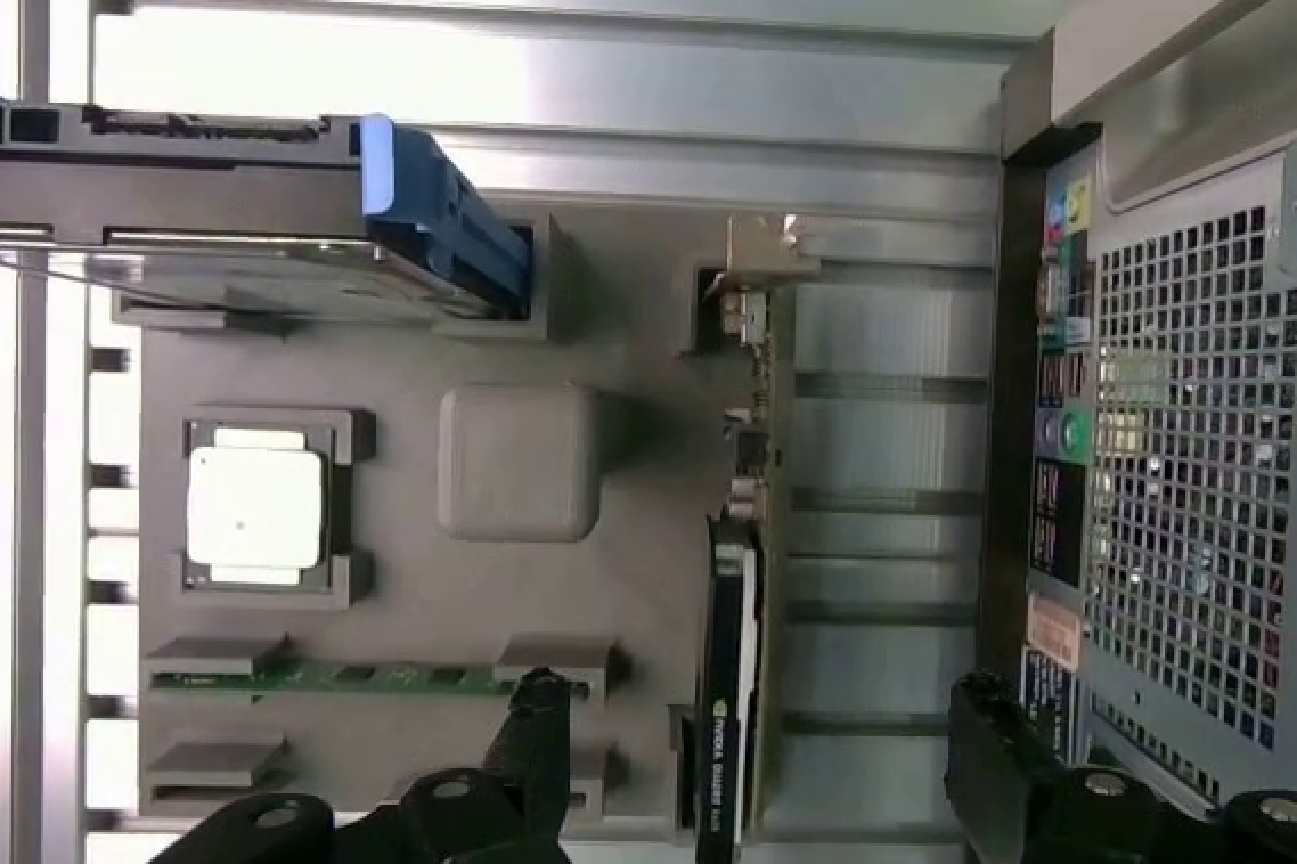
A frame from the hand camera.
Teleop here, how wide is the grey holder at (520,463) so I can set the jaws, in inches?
around 1.1 inches
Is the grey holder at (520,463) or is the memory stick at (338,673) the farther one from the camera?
the memory stick
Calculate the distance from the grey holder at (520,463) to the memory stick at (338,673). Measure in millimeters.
around 171 millimeters
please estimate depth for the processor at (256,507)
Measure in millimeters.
around 284 millimeters
